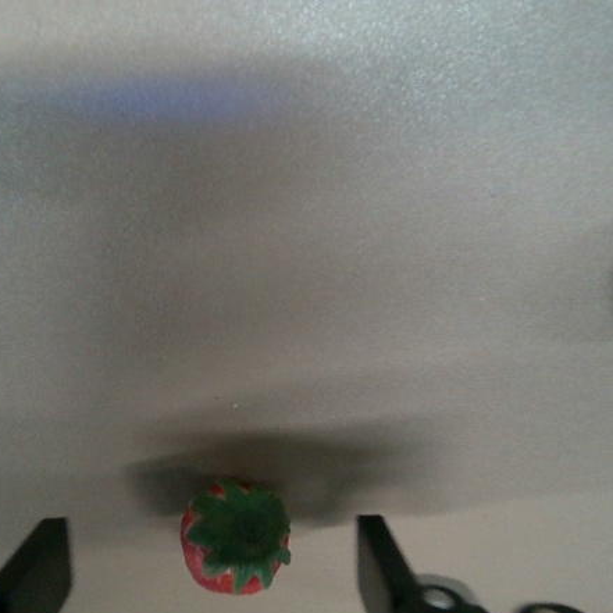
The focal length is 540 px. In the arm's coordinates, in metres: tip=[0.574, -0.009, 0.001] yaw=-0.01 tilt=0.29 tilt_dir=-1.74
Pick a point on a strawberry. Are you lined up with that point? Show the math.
Strawberry: at (235, 524)
Going straight down, the gripper lands at: (214, 531)
Offset right in the picture ≈ 0.008 m
Offset up in the picture ≈ 0.010 m
Picture right, in the arm's axes = (cos(yaw), sin(yaw)) = (cos(-0.01), sin(-0.01)) = (1.000, -0.010)
Picture up, in the arm's axes = (-sin(yaw), cos(yaw)) = (0.010, 1.000)
Move = offset right * picture right + offset up * picture up = 0.008 * (1.000, -0.010) + 0.010 * (0.010, 1.000) = (0.008, 0.010) m
Goal = tip + move = (0.574, -0.009) + (0.008, 0.010) = (0.582, 0.001) m
Distance to move = sqrt(0.008^2 + 0.010^2) = 0.013 m
Lined up (within 0.02 m)? 0.013 < 0.02, so yes
